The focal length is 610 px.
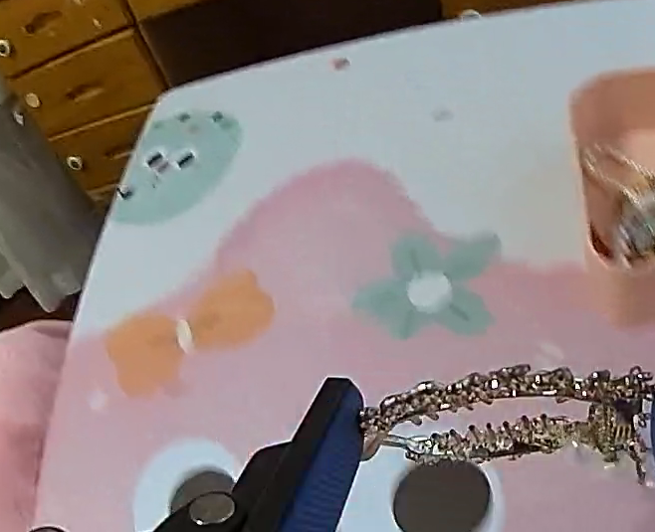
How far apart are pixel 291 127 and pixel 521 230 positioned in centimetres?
18.8

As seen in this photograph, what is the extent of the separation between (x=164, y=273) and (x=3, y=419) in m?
0.33

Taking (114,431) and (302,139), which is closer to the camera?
(114,431)

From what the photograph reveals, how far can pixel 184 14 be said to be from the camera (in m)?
1.01

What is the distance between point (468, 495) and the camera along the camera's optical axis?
0.759 feet

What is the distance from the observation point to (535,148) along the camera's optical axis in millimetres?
330

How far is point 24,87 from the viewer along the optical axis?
1.05 meters

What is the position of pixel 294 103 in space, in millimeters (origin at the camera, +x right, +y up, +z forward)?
(-27, 116, 435)

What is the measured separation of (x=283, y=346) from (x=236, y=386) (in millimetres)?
32

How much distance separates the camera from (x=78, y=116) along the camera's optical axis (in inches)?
43.51

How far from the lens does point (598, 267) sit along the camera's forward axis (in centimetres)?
22.5

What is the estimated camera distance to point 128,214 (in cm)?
42.6

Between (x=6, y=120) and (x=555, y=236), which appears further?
(x=6, y=120)

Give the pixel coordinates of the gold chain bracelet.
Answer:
(503,417)

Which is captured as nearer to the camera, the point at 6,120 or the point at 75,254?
the point at 6,120

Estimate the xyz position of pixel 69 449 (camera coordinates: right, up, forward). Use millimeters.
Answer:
(-155, -104, 323)

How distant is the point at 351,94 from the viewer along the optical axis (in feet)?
1.37

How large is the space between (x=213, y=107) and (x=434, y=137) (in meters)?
0.20
